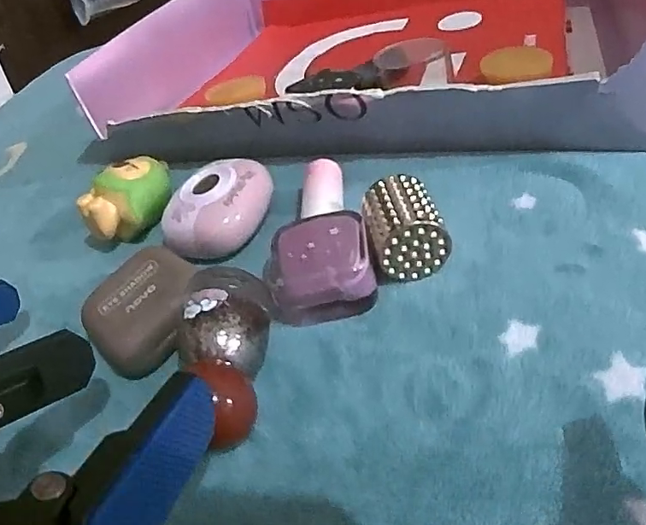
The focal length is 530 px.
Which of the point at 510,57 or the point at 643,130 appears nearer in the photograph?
the point at 643,130

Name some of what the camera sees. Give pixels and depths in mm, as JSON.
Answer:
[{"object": "brown eye-shadow case", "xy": [137, 309], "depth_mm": 183}, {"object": "purple nail polish bottle", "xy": [323, 261], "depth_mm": 172}, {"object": "studded gold cylinder", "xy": [408, 228], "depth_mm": 167}, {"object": "shallow cardboard box", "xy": [631, 113], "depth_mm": 176}, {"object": "red ball", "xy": [231, 406], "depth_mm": 142}, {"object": "yellow-green duck toy", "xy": [123, 197], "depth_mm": 230}]

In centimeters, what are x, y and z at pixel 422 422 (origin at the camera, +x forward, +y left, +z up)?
(14.0, -2.6, -4.5)

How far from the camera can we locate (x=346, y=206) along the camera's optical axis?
0.717ft

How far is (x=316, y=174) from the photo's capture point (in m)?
0.21

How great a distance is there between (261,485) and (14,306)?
0.488ft

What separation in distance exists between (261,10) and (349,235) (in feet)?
1.08

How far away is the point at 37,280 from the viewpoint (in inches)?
10.01

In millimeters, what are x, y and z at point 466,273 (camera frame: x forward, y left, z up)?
(174, -48, -4)

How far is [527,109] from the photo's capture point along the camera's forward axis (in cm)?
19.0

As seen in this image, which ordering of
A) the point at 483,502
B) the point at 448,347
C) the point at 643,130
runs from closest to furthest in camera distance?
the point at 483,502 < the point at 448,347 < the point at 643,130

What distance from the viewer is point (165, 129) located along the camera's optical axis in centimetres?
26.0

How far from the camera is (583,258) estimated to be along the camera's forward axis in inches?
6.37

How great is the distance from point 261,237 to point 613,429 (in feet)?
0.51

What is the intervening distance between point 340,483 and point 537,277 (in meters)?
0.09

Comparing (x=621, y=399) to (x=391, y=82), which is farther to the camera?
(x=391, y=82)

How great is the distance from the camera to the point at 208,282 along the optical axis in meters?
0.16

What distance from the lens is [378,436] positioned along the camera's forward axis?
0.14m
